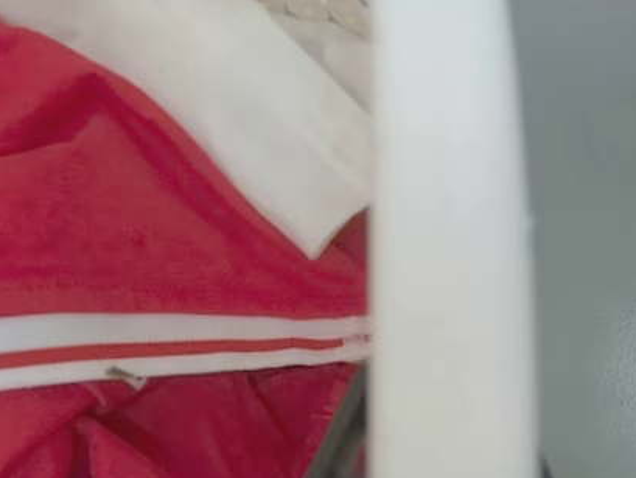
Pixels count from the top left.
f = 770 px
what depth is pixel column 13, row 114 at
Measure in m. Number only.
0.164

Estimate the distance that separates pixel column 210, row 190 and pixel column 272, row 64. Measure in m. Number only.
0.032

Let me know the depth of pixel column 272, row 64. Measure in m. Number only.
0.181

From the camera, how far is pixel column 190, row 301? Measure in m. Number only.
0.168

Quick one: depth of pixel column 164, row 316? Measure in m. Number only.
0.165

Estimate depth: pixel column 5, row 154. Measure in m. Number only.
0.166

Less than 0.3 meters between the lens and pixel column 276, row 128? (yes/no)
Yes.

